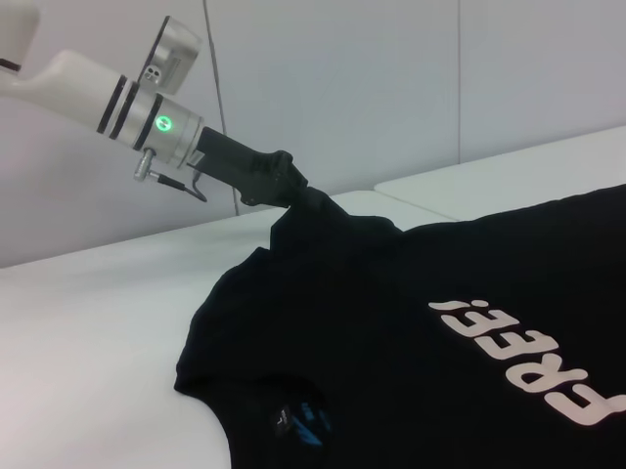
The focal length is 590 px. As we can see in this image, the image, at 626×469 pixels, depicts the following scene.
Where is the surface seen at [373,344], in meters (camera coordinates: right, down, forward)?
(0.040, 0.080, 0.438)

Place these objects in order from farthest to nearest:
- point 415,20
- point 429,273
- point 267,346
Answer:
point 415,20
point 429,273
point 267,346

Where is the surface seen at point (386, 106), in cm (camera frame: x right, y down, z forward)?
(10.1, -19.2, 88.0)

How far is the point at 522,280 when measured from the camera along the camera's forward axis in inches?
20.44

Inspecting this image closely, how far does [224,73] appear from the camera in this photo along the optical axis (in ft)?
2.50

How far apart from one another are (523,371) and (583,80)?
0.79m

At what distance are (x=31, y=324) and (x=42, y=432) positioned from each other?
0.588ft

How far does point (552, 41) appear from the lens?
0.97 meters

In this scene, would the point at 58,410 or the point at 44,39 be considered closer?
the point at 58,410

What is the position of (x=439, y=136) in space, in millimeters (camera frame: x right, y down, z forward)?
(191, -158, 938)

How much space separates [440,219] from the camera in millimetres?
710

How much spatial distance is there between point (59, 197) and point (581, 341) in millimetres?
586

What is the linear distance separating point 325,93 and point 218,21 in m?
0.17

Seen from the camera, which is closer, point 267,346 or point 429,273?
point 267,346

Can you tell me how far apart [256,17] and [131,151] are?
23.3 cm

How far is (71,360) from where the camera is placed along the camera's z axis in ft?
1.53

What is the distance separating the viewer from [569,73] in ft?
3.31

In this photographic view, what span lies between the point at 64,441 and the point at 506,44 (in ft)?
2.76

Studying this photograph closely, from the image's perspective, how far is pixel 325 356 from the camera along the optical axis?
0.43m

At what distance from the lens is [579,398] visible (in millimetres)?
360

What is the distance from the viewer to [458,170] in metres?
0.93

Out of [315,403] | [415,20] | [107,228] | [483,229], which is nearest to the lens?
[315,403]
